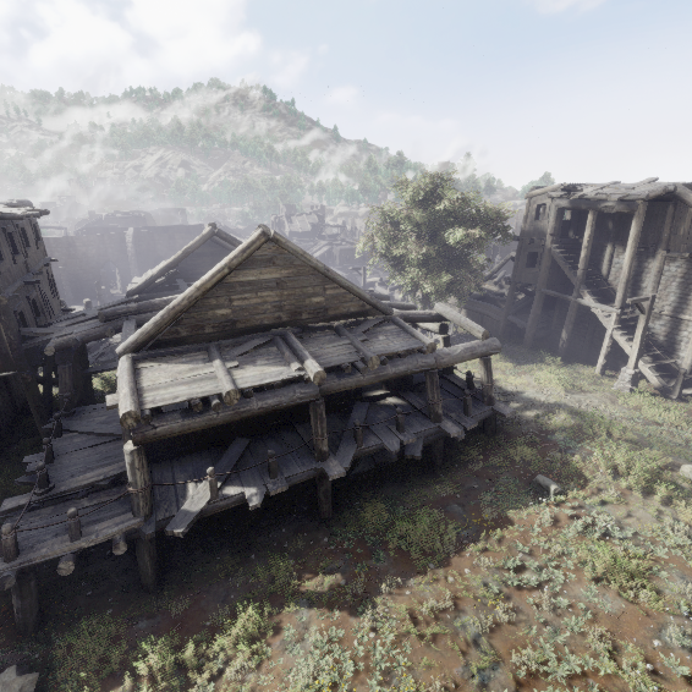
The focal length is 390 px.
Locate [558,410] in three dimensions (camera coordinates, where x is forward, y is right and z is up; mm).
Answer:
(15060, 8020, -2396)

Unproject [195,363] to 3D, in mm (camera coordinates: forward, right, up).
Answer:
(10503, -4074, -458)

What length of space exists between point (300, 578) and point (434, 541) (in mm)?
3411

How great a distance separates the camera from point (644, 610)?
7763mm

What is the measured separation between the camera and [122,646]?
26.0 ft

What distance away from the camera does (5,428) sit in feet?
55.4

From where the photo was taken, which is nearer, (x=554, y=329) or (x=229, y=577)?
(x=229, y=577)

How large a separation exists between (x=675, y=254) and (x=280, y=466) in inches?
832

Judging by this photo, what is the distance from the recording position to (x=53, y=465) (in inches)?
440

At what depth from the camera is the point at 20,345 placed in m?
13.6

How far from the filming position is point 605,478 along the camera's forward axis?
1123 cm

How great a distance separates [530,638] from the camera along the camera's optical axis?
7.72m

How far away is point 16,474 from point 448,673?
49.3 ft

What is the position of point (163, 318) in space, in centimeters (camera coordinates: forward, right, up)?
(1055, -498, 77)

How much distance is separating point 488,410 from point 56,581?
1328 centimetres

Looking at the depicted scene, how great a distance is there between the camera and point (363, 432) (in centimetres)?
1258

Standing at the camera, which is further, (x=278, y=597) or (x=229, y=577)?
(x=229, y=577)

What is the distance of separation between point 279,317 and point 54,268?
41.8 metres

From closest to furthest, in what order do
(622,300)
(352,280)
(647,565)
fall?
(647,565), (622,300), (352,280)

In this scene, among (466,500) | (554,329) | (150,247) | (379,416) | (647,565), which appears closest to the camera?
(647,565)

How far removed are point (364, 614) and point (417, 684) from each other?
5.06 feet

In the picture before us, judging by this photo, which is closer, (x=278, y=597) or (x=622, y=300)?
(x=278, y=597)

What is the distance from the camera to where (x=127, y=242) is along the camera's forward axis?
132 feet
